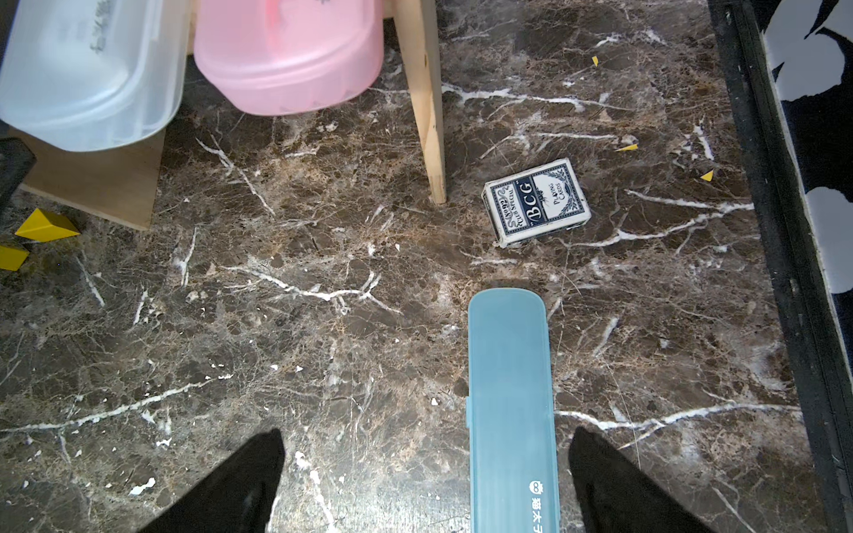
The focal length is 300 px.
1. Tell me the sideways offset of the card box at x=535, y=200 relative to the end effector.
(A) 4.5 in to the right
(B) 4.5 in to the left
A
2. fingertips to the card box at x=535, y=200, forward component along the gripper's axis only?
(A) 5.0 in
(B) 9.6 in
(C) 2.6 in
B
